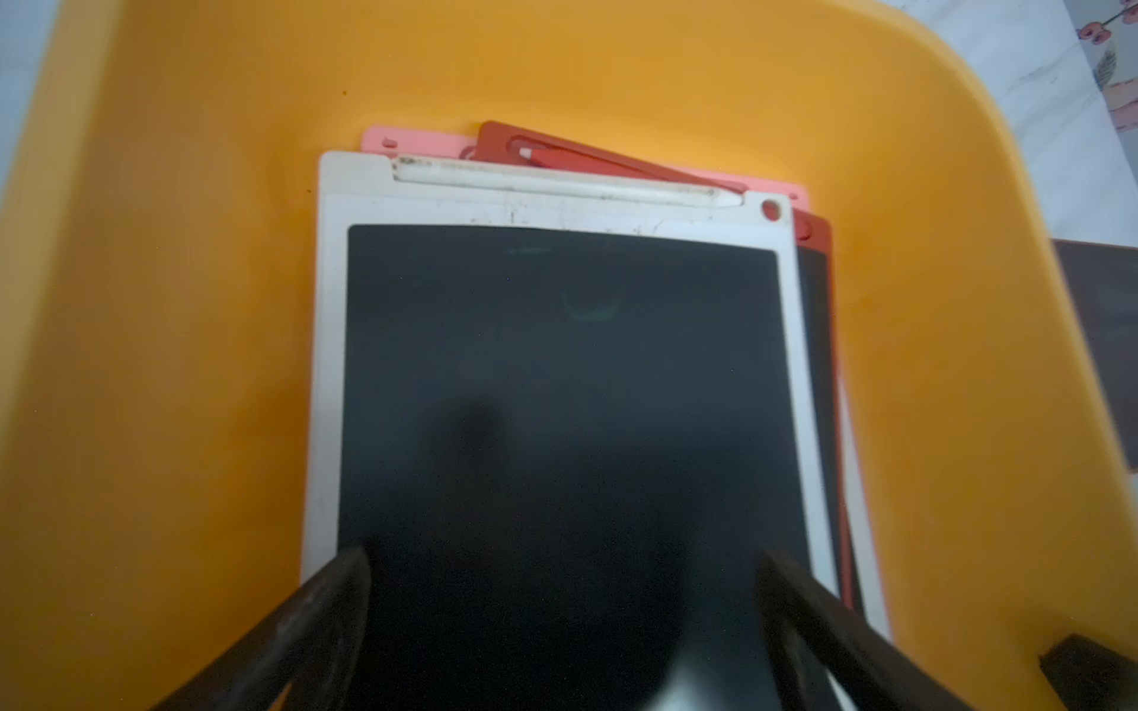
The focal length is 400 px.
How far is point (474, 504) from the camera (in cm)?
10.1
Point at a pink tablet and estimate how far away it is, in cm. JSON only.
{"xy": [418, 138], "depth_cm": 14.4}
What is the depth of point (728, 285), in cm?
13.3
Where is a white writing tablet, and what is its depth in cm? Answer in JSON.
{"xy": [555, 369], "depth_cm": 11.4}
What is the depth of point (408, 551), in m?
0.10
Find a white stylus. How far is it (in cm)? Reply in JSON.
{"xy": [566, 184], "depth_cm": 12.2}
